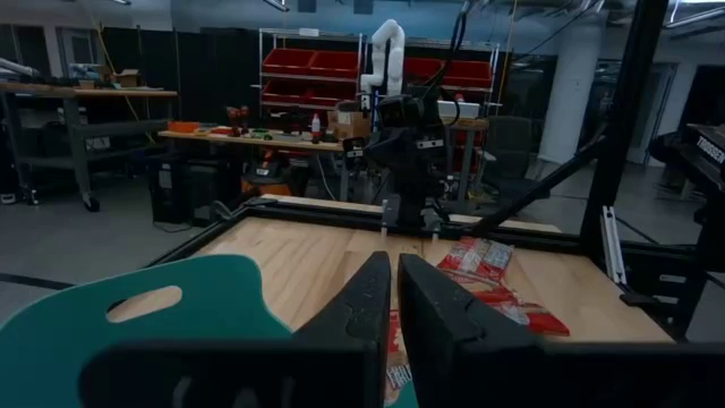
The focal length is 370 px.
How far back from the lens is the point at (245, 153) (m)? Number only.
3.522
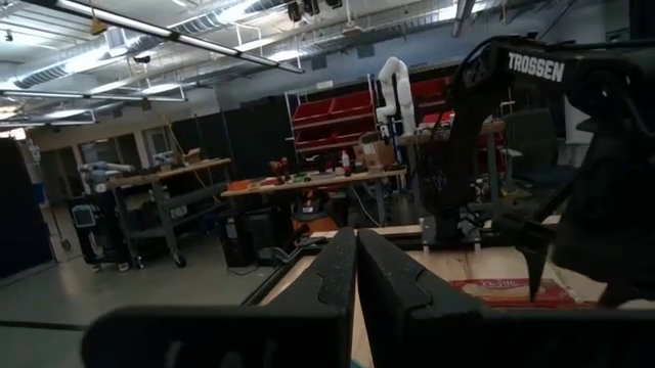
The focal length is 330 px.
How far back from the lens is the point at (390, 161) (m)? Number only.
3.305
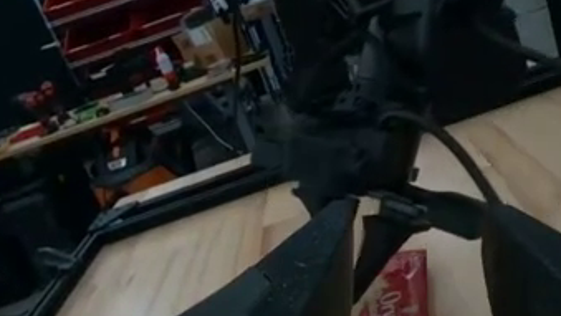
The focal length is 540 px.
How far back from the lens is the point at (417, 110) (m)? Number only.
0.306
